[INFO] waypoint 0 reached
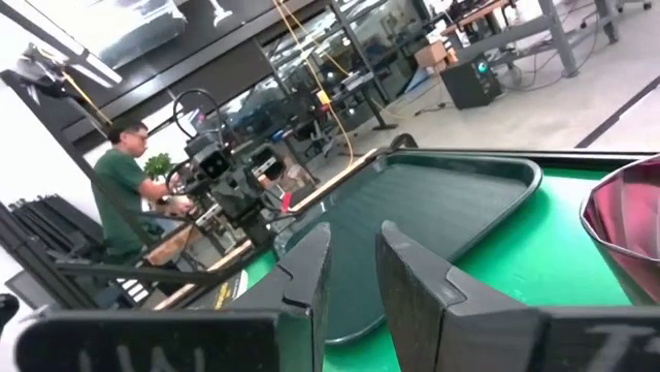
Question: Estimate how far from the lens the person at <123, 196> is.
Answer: The depth is 208.1 cm.

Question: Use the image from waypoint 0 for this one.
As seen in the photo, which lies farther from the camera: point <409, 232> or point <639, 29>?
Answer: Point <639, 29>, by depth.

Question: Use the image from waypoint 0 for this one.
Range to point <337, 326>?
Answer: It's roughly 37.5 cm from the lens.

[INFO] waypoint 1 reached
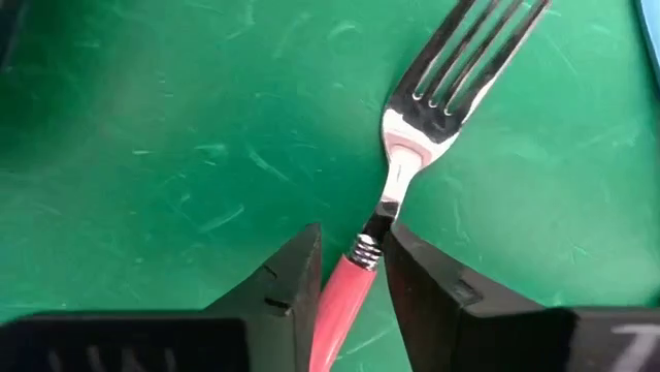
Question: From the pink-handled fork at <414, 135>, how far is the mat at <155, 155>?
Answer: Somewhere around 8.3 cm.

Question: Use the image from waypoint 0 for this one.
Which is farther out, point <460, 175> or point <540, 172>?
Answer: Point <460, 175> is the more distant one.

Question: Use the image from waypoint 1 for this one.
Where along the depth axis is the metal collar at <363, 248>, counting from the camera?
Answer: 11.3 cm from the camera.

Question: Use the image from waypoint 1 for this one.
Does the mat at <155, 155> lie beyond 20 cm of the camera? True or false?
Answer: false

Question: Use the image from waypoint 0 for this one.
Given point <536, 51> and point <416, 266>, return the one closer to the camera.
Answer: It's point <416, 266>.

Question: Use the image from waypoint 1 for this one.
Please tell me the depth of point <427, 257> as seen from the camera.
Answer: The depth is 7.7 cm.

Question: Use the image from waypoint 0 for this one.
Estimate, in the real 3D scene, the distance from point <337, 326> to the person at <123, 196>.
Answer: I get 214.7 cm.

